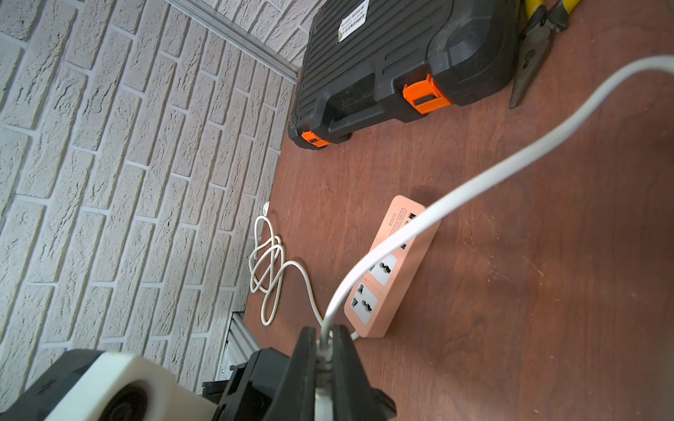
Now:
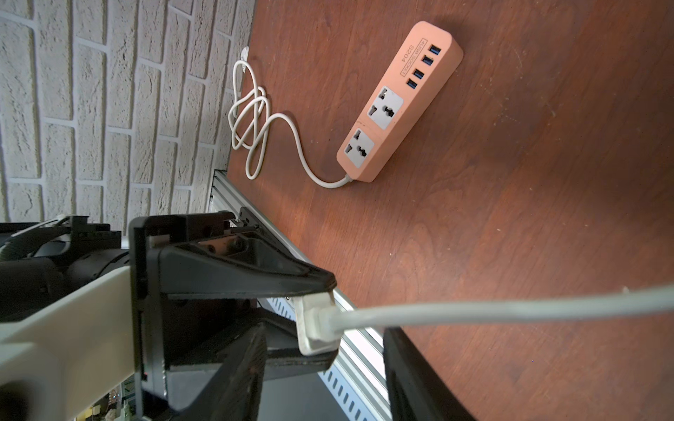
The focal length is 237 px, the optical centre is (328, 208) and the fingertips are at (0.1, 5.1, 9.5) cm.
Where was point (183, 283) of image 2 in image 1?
out of view
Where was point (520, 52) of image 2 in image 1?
[489, 216]
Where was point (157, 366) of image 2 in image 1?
out of view
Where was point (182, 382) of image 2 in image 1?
out of view
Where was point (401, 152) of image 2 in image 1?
[406, 305]
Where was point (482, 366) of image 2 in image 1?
out of view
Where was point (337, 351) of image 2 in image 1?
out of view
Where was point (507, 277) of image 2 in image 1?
out of view
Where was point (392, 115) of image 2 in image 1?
[389, 272]
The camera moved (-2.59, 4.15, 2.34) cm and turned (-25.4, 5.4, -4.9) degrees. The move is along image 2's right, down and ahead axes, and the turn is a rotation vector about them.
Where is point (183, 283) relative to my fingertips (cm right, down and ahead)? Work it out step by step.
Match in image 1: out of view, so can't triangulate
Depth by eye ≈ 12.2 cm
Right of the camera ≈ -7.5 cm
Down from the camera ≈ 3.6 cm
Offset = (right, down, depth) − fingertips = (-7.5, 3.6, 12.2) − (0.1, 5.1, 9.5) = (-7.6, -1.5, 2.7) cm
Between the fingers? no
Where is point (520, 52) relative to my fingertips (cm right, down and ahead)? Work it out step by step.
Match in image 1: (489, 216)
Lens distortion: small, but non-square pixels can throw off triangulation
Depth by eye ≈ 19.6 cm
Right of the camera ≈ 16.1 cm
Down from the camera ≈ -12.1 cm
Offset = (right, down, depth) − fingertips = (16.1, -12.1, 19.6) − (0.1, 5.1, 9.5) = (16.0, -17.2, 10.1) cm
Between the fingers? no
